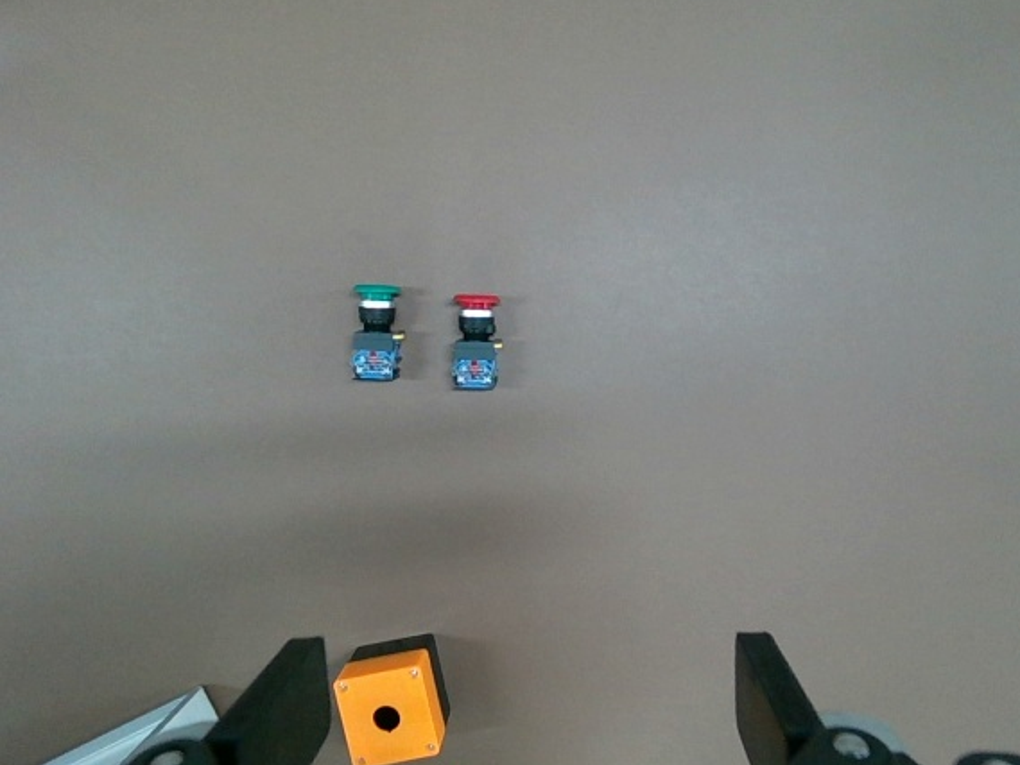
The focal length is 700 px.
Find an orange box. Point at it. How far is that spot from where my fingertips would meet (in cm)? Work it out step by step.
Where the fingertips would meet: at (532, 647), depth ~ 16.4 cm
Orange box: at (391, 701), depth ~ 56.0 cm
Forward = object depth - fingertip depth = 56.0 - 16.4 = 39.6 cm
Right of the fingertips ~ -14.0 cm
Down from the fingertips ~ 18.9 cm
Distance = sqrt(forward**2 + right**2 + down**2) = sqrt(39.6**2 + (-14.0)**2 + 18.9**2) = 46.1 cm
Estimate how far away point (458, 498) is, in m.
0.61
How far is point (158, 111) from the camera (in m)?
0.57
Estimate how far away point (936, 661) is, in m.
0.63
